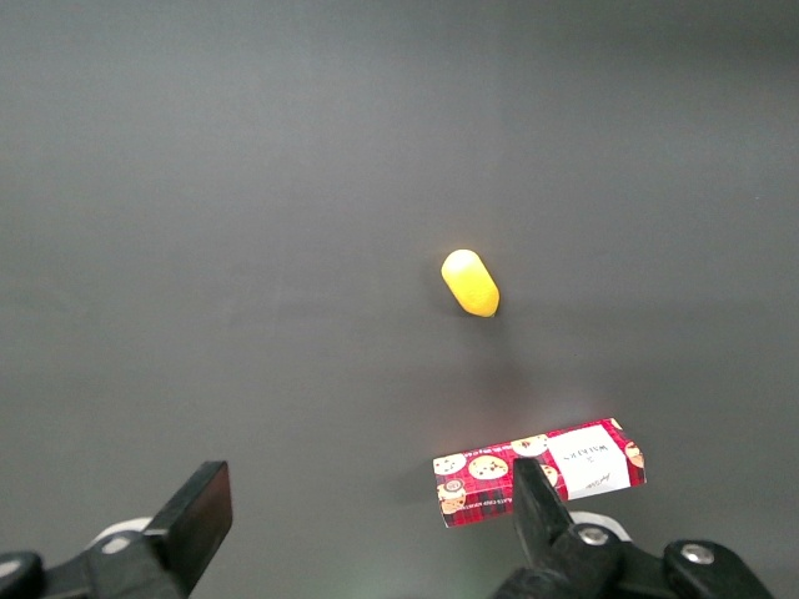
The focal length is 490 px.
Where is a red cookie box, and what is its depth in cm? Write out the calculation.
Position in the image: (589, 458)
Opposite edges: (438, 493), (637, 448)
Size in the image = √((637 - 438)² + (493 - 448)²) = 204 px
Real size ≈ 24.9 cm
Distance = focal length · real size / size in the image = 490 · 24.9 / 204 = 59.8 cm
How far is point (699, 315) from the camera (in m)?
0.593
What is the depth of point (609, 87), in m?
0.536
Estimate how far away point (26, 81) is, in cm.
53.0
